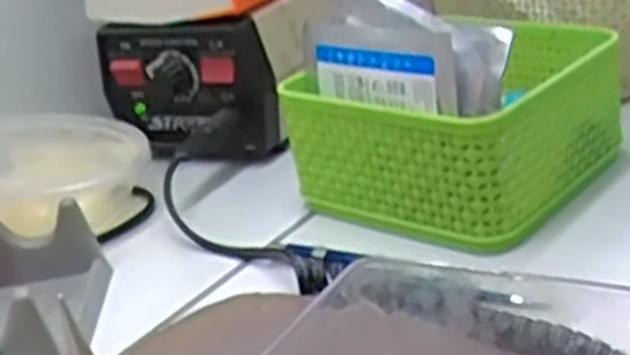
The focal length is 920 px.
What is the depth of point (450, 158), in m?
0.434
